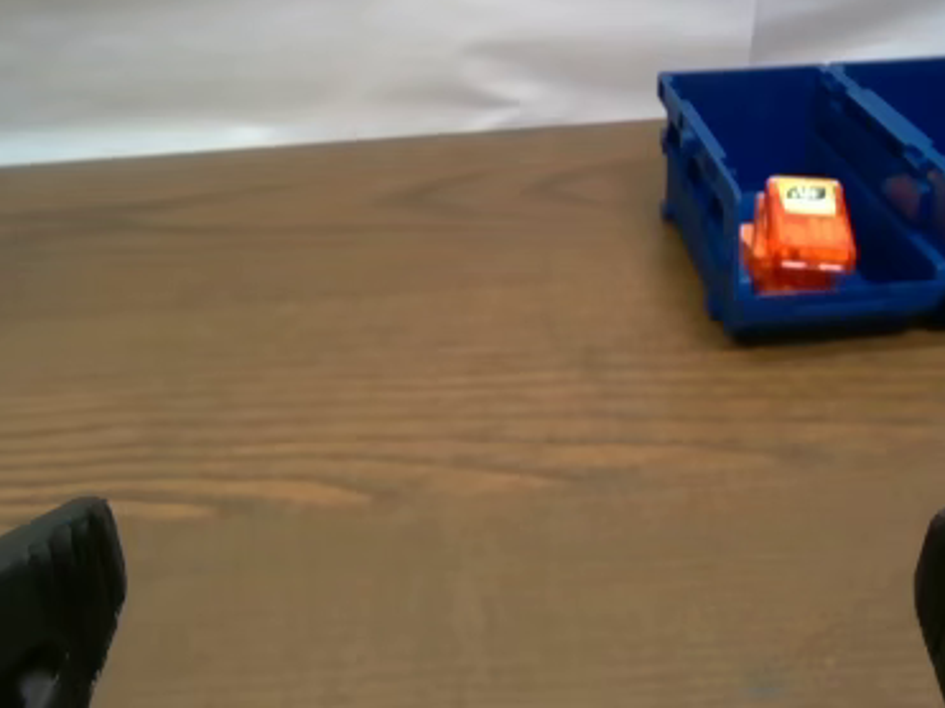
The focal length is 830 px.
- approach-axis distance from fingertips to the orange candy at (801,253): 11.2 in
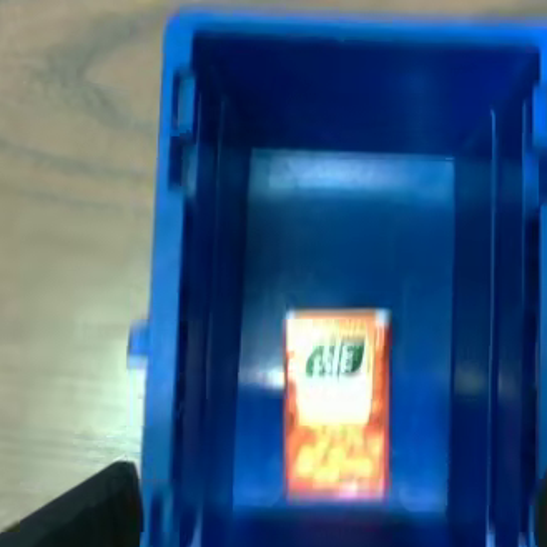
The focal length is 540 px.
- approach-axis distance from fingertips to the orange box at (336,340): 3.2 in
